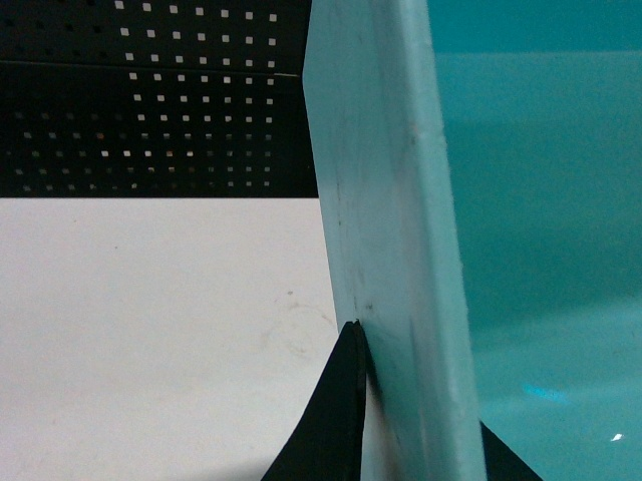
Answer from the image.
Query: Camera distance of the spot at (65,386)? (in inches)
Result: About 11.4 in
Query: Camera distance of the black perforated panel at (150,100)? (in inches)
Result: About 23.9 in
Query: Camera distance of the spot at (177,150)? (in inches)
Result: About 24.9 in
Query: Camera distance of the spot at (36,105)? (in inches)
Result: About 23.3 in
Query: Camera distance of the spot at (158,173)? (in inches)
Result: About 24.9 in
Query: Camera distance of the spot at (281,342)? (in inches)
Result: About 13.1 in
